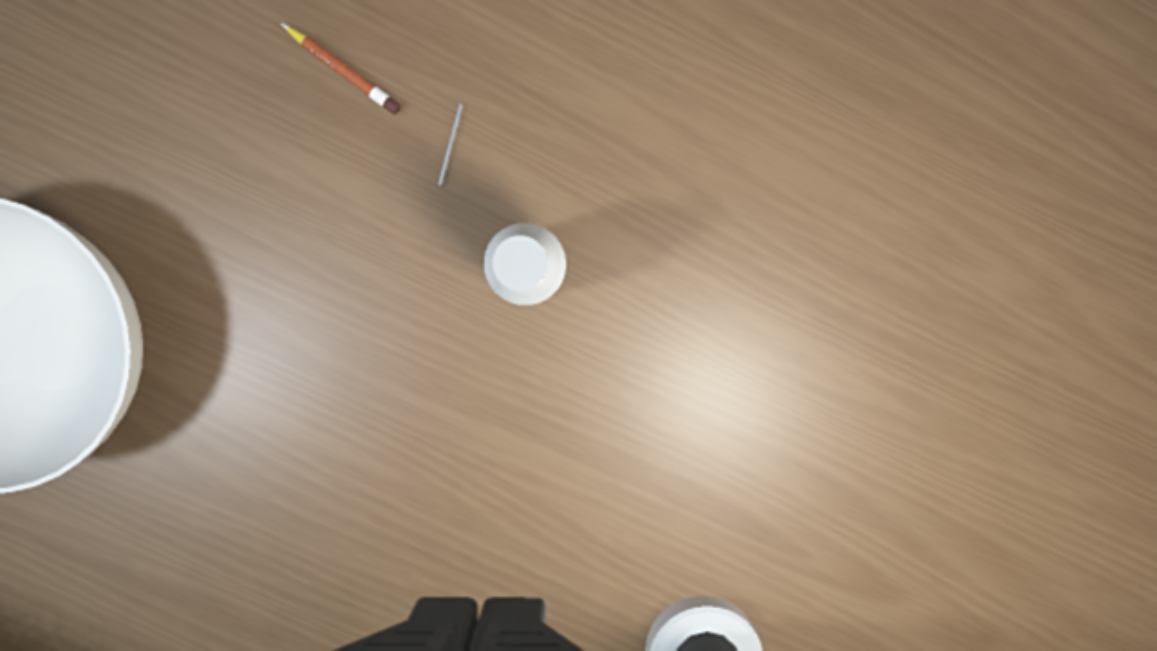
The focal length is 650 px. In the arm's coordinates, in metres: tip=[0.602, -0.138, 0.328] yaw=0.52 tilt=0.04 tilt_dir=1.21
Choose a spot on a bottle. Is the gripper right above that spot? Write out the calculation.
Bottle: pixel (525, 264)
Going straight down, the gripper lands at: (547, 347)
Offset right in the image ~ -0.008 m
Offset up in the image ~ 0.062 m
Image right, in the arm's axes = (cos(yaw), sin(yaw)) = (cos(0.52), sin(0.52)) = (0.868, 0.497)
Image up, in the arm's axes = (-sin(yaw), cos(yaw)) = (-0.497, 0.868)
Move = offset right * image right + offset up * image up = -0.008 * (0.868, 0.497) + 0.062 * (-0.497, 0.868) = (-0.038, 0.050) m
Target = tip + move = (0.602, -0.138) + (-0.038, 0.050) = (0.564, -0.088) m
Distance to move = sqrt((-0.038)**2 + 0.050**2) = 0.063 m
Lined up (within 0.02 m)? 0.063 >= 0.02, so no
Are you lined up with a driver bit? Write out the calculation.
Driver bit: pixel (451, 145)
Going straight down, the gripper lands at: (547, 347)
Offset right in the image ~ -0.071 m
Offset up in the image ~ 0.152 m
Image right, in the arm's axes = (cos(yaw), sin(yaw)) = (cos(0.52), sin(0.52)) = (0.868, 0.497)
Image up, in the arm's axes = (-sin(yaw), cos(yaw)) = (-0.497, 0.868)
Move = offset right * image right + offset up * image up = -0.071 * (0.868, 0.497) + 0.152 * (-0.497, 0.868) = (-0.137, 0.097) m
Target = tip + move = (0.602, -0.138) + (-0.137, 0.097) = (0.465, -0.041) m
Distance to move = sqrt((-0.137)**2 + 0.097**2) = 0.168 m
Lined up (within 0.02 m)? 0.168 >= 0.02, so no
